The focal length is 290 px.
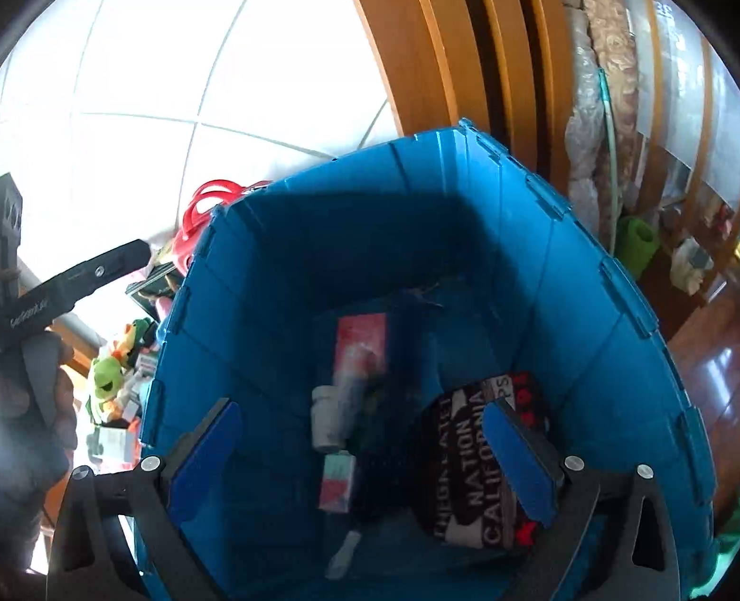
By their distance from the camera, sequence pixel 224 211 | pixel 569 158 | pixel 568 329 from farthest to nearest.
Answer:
pixel 569 158
pixel 224 211
pixel 568 329

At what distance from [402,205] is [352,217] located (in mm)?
82

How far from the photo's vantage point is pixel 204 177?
0.64m

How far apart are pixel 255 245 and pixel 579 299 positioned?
1.503ft

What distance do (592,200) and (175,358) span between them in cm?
114.1

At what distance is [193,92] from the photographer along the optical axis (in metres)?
0.47

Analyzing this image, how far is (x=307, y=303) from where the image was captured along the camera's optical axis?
577mm

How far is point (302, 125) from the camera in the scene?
0.62 m

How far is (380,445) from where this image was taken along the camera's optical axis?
0.39 m

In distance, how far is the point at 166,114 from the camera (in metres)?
0.48

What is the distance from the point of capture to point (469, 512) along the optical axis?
0.23 m

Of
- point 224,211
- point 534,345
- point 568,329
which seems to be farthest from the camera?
point 224,211

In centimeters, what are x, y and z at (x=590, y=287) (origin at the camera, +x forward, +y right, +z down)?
(17.8, 16.8, -1.2)

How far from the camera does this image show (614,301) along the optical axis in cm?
15.0

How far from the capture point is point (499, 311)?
40.6cm

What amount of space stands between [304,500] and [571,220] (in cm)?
45.3

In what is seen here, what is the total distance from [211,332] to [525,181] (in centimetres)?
37.4

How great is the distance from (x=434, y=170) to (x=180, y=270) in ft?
1.91

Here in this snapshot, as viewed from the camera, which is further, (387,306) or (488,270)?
(387,306)

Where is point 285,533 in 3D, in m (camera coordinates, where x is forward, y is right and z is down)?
(0.270, -0.105, 0.292)

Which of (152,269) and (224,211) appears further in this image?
(152,269)

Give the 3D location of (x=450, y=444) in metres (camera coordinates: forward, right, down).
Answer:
(0.286, 0.090, 0.158)
